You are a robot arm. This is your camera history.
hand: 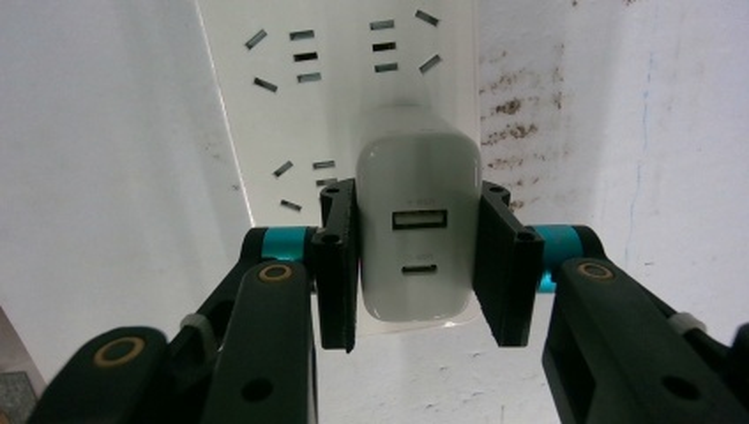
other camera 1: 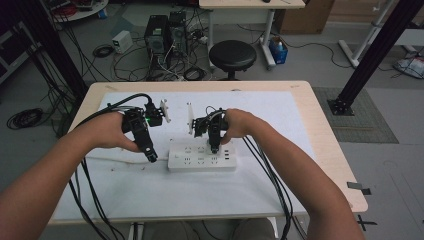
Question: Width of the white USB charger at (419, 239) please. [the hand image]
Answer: About 29 mm.

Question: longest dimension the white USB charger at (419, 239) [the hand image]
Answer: About 50 mm.

